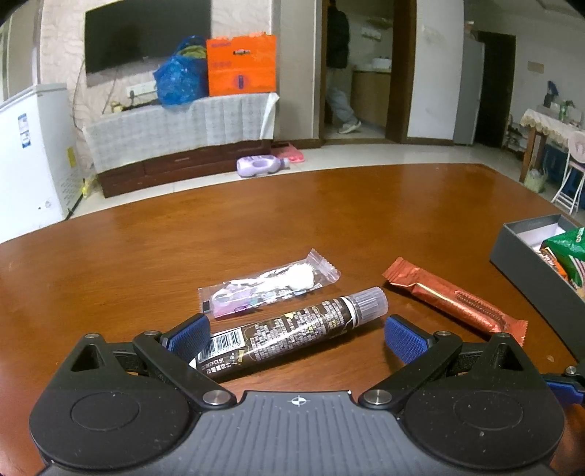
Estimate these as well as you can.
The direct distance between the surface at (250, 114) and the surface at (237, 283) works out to 63.3 inches.
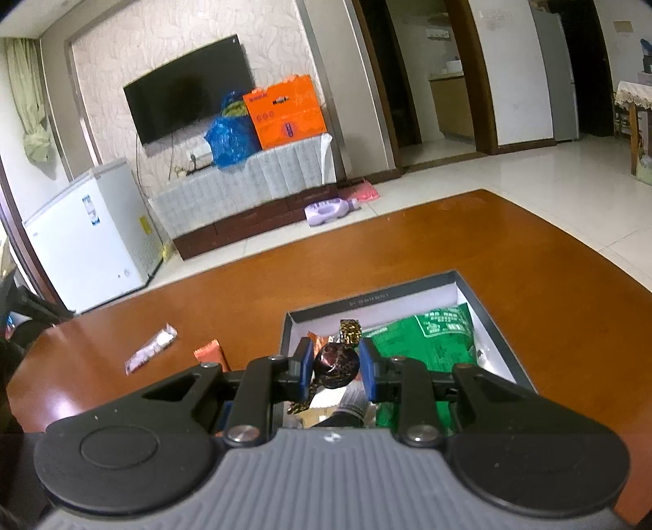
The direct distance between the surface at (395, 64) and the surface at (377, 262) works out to 136.4 inches.
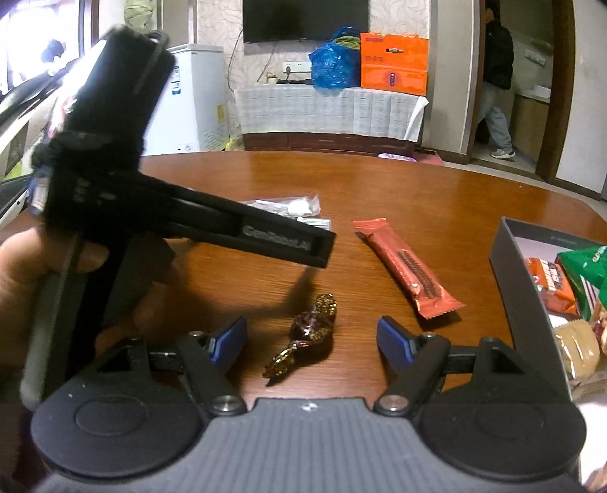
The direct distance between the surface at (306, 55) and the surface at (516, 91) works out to 105.0 inches.
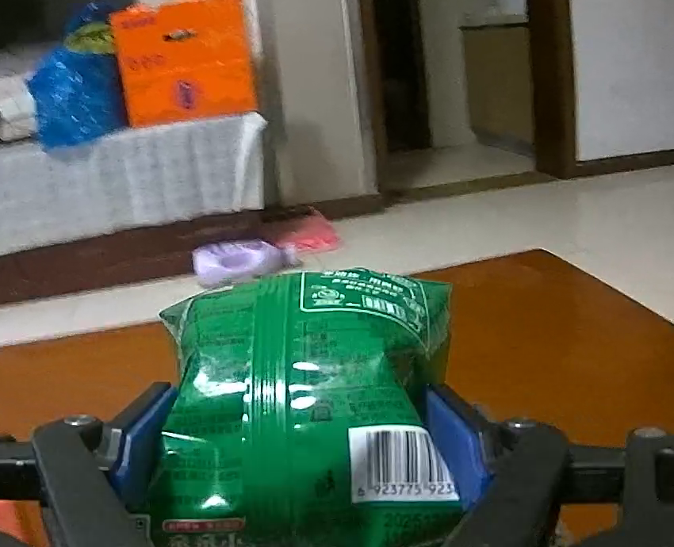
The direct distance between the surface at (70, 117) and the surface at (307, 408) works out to 72.0 inches.
